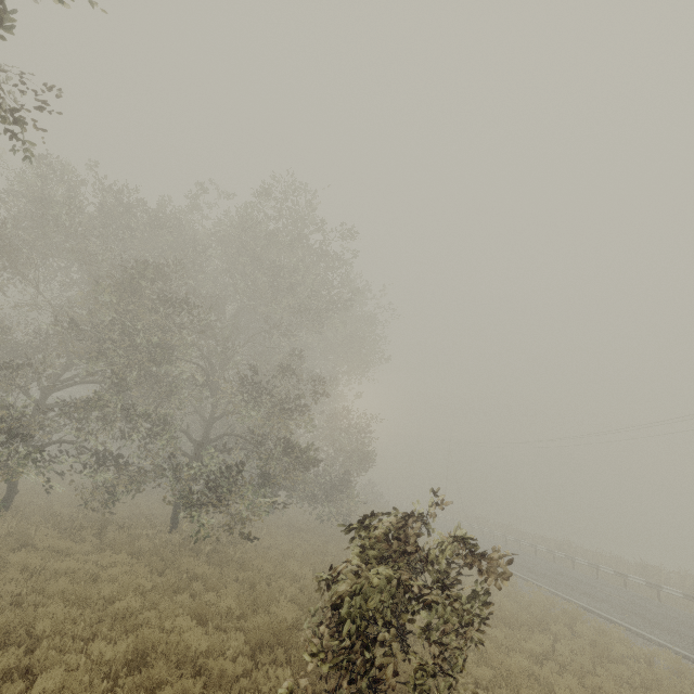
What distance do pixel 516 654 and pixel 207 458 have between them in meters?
10.6

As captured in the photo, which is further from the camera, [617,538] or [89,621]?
[617,538]

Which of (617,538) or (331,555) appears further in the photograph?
(617,538)

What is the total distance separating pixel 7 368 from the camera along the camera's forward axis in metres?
11.3

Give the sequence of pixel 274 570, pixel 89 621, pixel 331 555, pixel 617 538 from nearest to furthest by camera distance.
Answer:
pixel 89 621 < pixel 274 570 < pixel 331 555 < pixel 617 538

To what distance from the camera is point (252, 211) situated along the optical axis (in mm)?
15352

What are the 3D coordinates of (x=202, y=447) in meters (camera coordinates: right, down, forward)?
(-6.89, 4.77, 16.52)

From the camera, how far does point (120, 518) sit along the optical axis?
1587 centimetres

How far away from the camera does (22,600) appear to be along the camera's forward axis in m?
7.77

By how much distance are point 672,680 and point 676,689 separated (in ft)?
0.94

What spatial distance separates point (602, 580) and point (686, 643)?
43.0 feet

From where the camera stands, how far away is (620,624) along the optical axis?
544 inches

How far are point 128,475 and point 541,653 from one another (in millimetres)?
15811

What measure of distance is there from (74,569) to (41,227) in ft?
40.3

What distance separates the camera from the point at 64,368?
14844mm

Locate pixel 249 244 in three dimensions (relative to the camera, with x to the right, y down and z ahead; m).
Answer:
(-4.36, -4.60, 15.58)

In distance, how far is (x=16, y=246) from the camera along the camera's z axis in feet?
46.4

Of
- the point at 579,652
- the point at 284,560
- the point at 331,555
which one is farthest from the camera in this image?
the point at 331,555

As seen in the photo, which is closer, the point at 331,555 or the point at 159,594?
the point at 159,594

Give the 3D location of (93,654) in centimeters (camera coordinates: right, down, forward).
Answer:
(-467, 567, 640)

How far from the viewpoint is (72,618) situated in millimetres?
7336

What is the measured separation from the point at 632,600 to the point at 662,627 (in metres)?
4.62
